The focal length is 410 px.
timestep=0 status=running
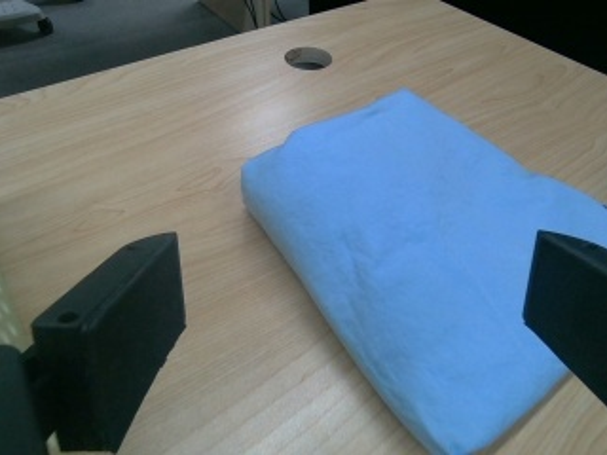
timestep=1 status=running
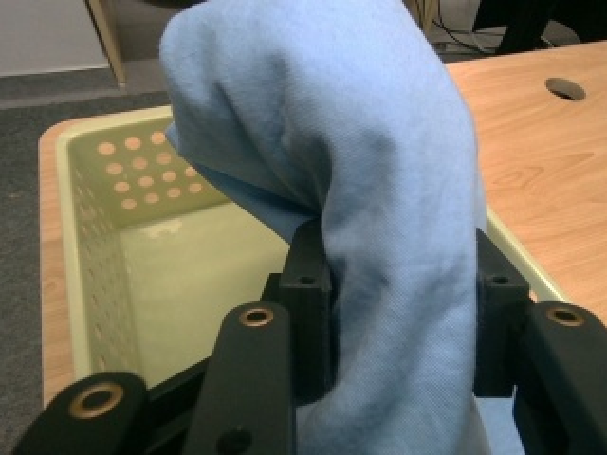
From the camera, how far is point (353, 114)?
7.9 centimetres

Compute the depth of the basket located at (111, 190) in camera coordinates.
28.0 centimetres

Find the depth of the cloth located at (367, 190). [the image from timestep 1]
8.0 centimetres

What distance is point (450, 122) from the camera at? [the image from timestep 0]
30.1 centimetres

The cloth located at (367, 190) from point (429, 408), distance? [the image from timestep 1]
4.2 centimetres

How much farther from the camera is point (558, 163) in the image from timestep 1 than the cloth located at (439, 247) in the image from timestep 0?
15.9 centimetres

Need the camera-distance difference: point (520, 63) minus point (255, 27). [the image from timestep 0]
-119.7 centimetres

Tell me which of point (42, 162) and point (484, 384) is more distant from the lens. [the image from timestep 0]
point (42, 162)

